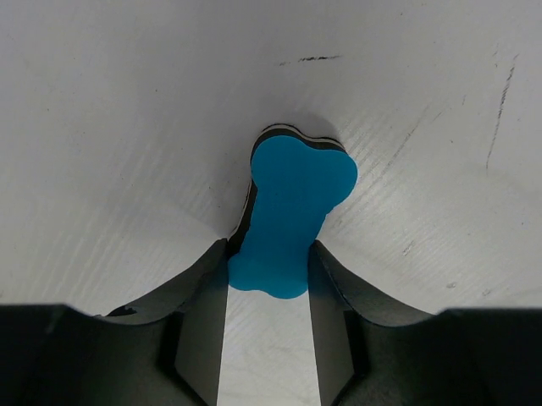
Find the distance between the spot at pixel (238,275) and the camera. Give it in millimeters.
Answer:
Approximately 144 millimeters.
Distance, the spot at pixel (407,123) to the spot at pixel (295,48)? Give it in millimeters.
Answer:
~53 millimeters
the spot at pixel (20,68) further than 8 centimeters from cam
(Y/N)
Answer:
Y.
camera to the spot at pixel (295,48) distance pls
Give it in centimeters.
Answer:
Maybe 12.1 centimeters.
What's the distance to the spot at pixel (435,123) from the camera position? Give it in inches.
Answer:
Looks like 5.2 inches.
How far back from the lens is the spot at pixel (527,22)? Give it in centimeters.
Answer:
I'd say 11.8 centimeters.
